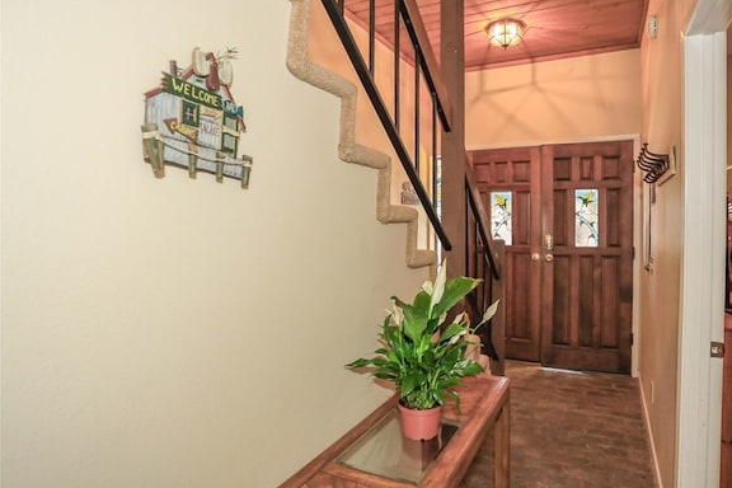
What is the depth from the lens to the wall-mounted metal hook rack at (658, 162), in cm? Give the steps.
Edges: (647, 143), (647, 184)
Real size across the line of sight ≈ 22.1 cm
Size in the image = 184 − 143 = 41 px
Focal length ≈ 430 px
Distance = focal length × real size ÷ size in the image = 430 × 22.1 ÷ 41 = 231.8 cm
